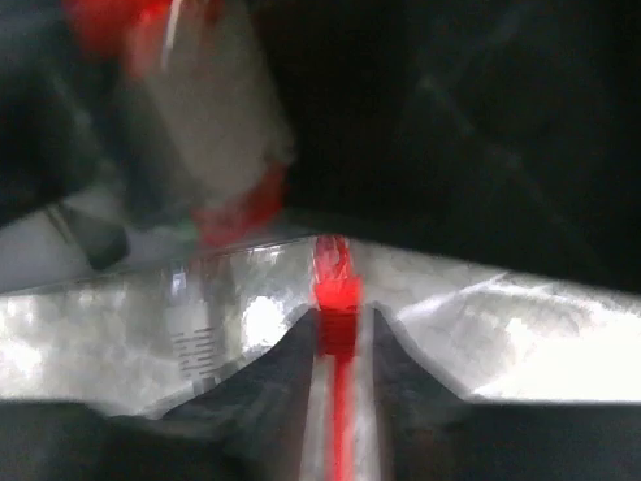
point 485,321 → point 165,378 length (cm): 10.3
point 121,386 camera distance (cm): 16.9
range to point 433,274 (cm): 15.5
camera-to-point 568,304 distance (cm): 14.8
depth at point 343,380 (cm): 15.4
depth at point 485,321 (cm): 15.2
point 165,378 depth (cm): 16.7
